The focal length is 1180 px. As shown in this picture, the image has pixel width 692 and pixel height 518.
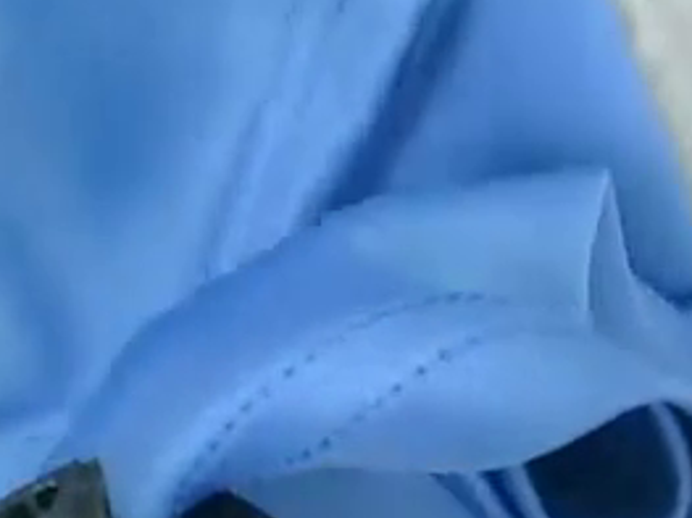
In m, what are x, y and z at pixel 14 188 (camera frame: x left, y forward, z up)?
(0.053, 0.187, 0.012)

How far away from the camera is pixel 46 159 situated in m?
0.186

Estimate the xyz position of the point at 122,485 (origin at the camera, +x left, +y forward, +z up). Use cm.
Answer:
(2.4, 12.6, -2.5)

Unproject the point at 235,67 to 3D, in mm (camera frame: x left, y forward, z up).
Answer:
(17, 185, 30)

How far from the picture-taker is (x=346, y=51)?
187mm

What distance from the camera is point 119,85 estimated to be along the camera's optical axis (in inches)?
7.30

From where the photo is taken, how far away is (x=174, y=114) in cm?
18.6

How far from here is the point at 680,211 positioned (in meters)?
0.212

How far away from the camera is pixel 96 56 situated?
0.605 feet

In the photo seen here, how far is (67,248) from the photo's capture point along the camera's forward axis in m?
0.188

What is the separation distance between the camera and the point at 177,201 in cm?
18.7

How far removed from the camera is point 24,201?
187 mm
